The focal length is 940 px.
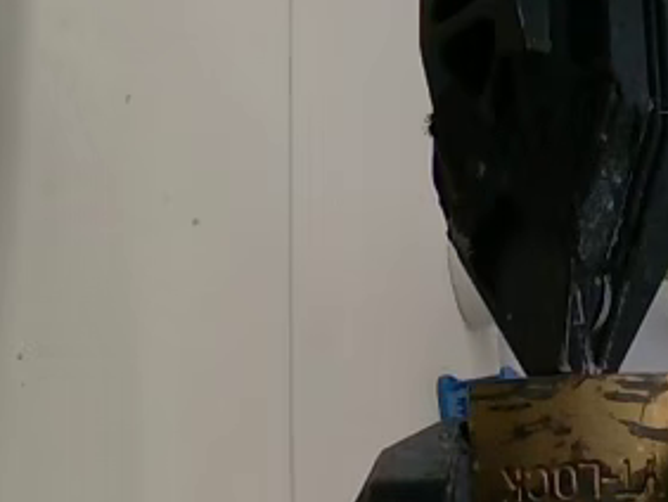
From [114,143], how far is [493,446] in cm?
22.2

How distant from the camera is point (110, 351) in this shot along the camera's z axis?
0.875 feet

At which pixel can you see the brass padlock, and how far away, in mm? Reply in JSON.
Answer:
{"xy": [576, 486], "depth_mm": 92}

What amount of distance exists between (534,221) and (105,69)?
0.712ft

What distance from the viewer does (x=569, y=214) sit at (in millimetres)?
106

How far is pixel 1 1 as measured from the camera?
25.9 cm

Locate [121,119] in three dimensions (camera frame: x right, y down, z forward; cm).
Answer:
(-6.3, -3.9, 30.1)

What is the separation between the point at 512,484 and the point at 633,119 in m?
0.046

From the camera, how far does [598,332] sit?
4.22 inches

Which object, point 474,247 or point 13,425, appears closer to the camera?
point 474,247

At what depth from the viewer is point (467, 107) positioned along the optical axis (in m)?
0.113

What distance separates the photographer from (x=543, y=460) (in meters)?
0.093

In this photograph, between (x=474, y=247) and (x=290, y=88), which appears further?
(x=290, y=88)

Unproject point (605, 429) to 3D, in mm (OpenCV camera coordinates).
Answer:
(28, 19, 93)

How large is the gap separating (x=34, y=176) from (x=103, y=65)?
57mm

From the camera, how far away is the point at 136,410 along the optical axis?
0.273m

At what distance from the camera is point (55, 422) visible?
0.239 metres
